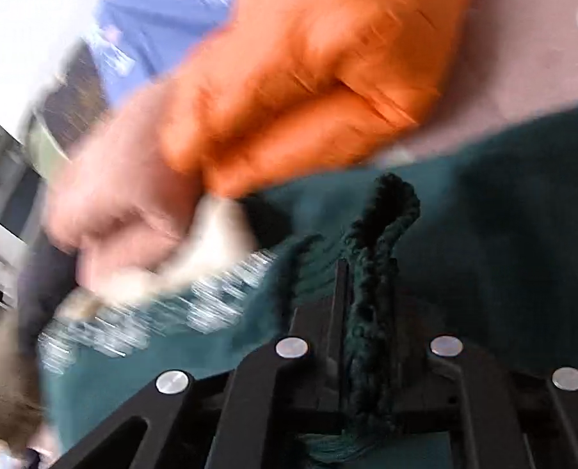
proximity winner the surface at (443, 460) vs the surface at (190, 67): The surface at (443, 460).
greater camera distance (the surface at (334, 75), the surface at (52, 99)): The surface at (52, 99).
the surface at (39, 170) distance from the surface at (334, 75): 181.8cm.
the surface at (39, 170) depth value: 155.6cm.
